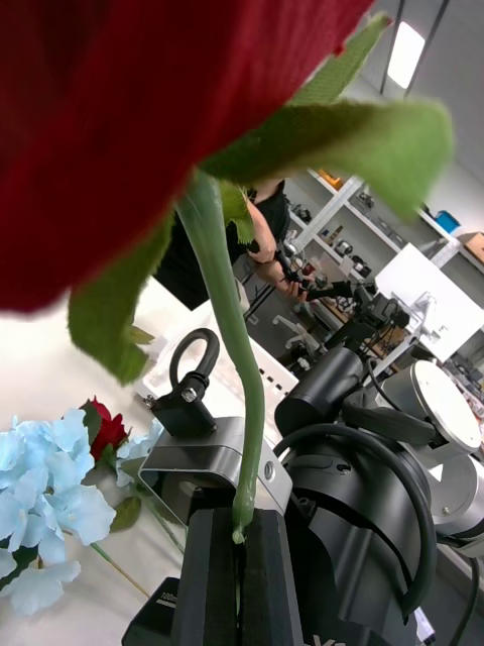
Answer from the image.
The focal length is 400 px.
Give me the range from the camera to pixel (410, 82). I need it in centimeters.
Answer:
433.7 centimeters.
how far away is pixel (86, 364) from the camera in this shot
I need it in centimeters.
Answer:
60.9 centimeters.
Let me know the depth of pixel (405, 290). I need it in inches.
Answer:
106.7 inches.
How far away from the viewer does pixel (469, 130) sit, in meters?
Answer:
4.298 meters.
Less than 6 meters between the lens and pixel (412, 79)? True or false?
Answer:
True.
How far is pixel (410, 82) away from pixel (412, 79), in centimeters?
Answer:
5.0 centimeters.
